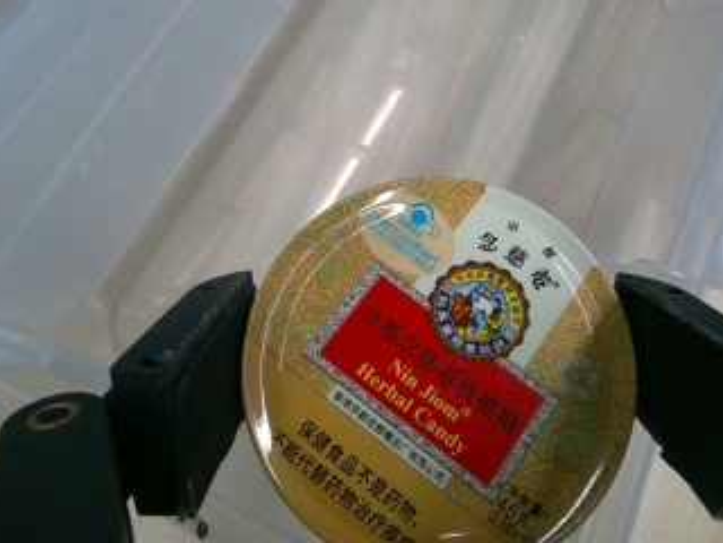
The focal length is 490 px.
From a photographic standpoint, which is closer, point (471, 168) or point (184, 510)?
point (184, 510)

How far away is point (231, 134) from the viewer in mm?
247

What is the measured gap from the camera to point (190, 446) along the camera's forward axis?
0.071 meters

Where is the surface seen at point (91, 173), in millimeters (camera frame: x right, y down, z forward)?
(-130, -47, 243)

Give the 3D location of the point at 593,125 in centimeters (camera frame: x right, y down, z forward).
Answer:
(11.9, -7.5, 24.4)

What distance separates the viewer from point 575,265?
0.274 ft

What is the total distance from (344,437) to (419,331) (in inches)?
0.83

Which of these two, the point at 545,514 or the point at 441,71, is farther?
the point at 441,71

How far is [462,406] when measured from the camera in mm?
80

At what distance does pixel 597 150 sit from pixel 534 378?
0.200 metres

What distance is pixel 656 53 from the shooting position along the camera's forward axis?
0.256 m

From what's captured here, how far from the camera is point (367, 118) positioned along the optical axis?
0.248 m

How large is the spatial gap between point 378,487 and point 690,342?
55 millimetres

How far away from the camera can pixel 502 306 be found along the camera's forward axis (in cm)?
8.2

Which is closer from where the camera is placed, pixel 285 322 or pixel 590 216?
pixel 285 322

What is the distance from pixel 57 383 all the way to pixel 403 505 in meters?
0.194

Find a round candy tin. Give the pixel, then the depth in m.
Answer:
[439, 363], 0.081 m

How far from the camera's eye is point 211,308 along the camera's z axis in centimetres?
8.2
